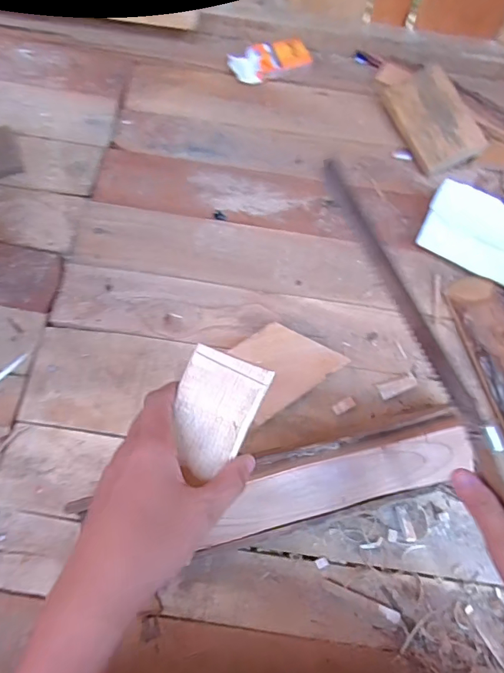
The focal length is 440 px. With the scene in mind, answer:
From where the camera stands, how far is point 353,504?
45.0cm

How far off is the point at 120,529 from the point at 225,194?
0.485 meters

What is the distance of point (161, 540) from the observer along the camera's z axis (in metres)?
0.245

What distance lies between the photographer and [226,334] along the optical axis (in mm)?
545

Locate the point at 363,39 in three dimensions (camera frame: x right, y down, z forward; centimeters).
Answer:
(17.8, -47.4, 70.5)

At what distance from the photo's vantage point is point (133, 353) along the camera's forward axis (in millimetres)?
538

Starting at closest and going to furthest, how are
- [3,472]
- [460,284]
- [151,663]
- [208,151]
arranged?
[151,663] < [3,472] < [460,284] < [208,151]

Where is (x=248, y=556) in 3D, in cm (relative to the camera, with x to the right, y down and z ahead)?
(-0.4, 23.2, 46.5)

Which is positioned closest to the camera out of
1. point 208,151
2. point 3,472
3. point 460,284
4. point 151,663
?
point 151,663

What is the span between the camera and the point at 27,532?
46.6 cm

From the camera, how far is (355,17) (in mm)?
696

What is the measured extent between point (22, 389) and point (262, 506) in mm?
308

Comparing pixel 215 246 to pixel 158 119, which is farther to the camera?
pixel 158 119

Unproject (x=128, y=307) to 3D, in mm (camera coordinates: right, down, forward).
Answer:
(-157, -37, 562)

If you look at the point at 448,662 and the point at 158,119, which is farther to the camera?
the point at 158,119

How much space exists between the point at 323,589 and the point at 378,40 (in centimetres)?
78.1

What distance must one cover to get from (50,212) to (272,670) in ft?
1.964

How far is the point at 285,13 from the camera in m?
0.702

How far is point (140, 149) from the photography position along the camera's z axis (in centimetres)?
63.5

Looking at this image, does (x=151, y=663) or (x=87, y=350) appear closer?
(x=151, y=663)

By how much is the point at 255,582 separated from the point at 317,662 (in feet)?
0.310

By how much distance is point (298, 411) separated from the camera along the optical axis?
1.712 ft

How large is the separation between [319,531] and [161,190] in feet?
1.576
